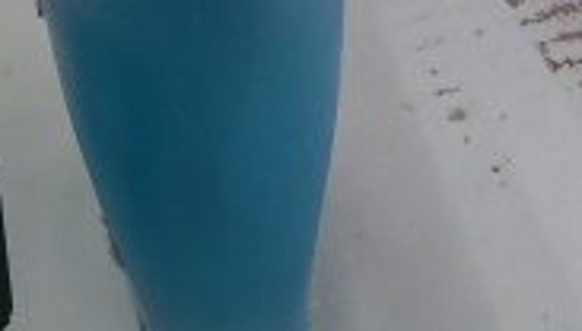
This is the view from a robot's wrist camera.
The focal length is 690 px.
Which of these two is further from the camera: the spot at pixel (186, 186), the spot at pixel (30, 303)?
the spot at pixel (30, 303)
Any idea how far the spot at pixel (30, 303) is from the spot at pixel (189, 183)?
~116 mm
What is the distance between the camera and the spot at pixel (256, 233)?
~113 mm
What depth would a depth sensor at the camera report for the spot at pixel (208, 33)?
~75 mm
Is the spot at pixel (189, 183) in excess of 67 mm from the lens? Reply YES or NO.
YES
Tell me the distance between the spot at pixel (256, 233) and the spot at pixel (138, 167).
~26 mm
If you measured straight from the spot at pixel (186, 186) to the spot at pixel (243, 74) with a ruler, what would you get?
~23 mm
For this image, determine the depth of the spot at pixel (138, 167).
~96 mm
